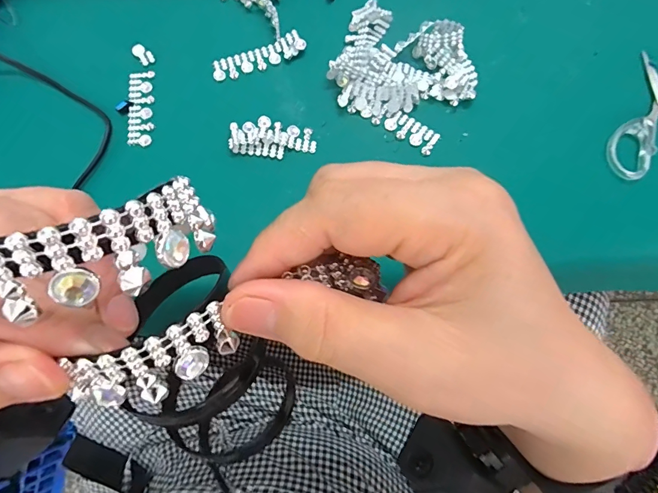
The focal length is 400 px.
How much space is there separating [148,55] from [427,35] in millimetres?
230

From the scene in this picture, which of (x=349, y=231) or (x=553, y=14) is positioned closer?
(x=349, y=231)

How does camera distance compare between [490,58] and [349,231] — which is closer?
[349,231]

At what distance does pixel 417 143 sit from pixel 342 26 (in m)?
0.121

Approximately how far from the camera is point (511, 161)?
320 millimetres

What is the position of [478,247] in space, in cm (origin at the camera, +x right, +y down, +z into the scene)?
(3.7, 0.0, 9.8)

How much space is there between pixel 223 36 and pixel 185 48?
0.109ft

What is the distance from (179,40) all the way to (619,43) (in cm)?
36.8

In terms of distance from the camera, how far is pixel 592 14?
34.0 cm

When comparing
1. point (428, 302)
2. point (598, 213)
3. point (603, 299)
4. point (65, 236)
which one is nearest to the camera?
point (65, 236)

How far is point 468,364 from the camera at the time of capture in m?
0.103

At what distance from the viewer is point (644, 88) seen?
0.319 meters

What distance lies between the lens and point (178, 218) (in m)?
0.106

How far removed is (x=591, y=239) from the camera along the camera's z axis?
315 mm

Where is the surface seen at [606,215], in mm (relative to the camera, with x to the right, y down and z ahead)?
(216, -24, 311)

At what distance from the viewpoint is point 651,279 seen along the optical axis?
0.326 m

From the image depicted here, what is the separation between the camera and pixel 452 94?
12.55 inches

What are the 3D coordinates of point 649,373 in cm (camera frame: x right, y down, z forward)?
(78.6, 31.2, 97.7)

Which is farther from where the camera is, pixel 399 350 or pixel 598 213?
pixel 598 213

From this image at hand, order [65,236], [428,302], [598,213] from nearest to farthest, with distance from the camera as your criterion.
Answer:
[65,236] → [428,302] → [598,213]

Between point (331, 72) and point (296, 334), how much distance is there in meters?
0.263

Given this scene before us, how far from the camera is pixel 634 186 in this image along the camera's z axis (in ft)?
1.002

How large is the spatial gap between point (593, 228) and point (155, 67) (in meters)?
0.379
